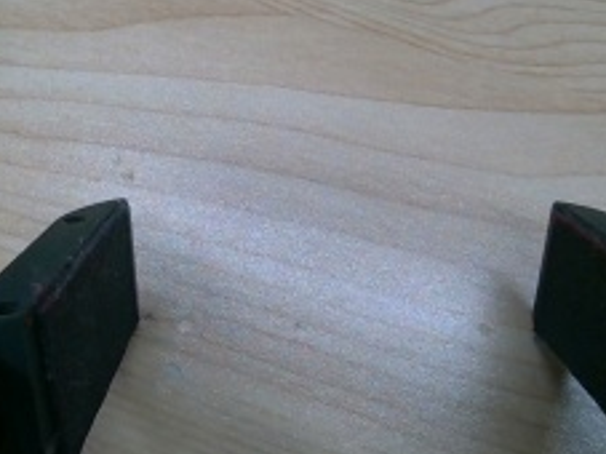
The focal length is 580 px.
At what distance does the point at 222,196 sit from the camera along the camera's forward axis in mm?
120

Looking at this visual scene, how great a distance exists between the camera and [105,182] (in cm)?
12.0

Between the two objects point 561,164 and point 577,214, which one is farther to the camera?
point 561,164

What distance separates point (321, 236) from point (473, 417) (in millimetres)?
43

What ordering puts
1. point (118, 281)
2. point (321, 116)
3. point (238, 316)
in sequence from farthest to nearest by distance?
point (321, 116)
point (238, 316)
point (118, 281)

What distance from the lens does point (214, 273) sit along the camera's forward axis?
112 mm

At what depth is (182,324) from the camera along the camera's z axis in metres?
0.108

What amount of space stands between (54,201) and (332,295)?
60mm

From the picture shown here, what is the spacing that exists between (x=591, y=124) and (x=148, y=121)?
10.0 cm

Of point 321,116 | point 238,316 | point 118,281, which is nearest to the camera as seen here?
point 118,281

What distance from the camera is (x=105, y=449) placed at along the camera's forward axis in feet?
0.319

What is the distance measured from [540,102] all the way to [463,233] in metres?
0.041

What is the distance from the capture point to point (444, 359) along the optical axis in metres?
0.107

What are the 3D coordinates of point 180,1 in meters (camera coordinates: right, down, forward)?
(-0.031, -0.057, 0.144)

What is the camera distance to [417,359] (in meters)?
0.106

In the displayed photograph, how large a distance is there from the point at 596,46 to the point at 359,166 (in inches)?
2.79

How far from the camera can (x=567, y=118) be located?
133 millimetres

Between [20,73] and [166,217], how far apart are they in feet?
0.172

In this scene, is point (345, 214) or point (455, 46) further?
point (455, 46)

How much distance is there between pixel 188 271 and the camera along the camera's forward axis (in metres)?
0.113

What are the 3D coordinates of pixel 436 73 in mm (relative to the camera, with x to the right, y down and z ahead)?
(31, -36, 138)

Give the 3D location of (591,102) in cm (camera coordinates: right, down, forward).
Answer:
(6.7, -2.9, 13.6)

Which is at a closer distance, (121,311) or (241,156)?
(121,311)
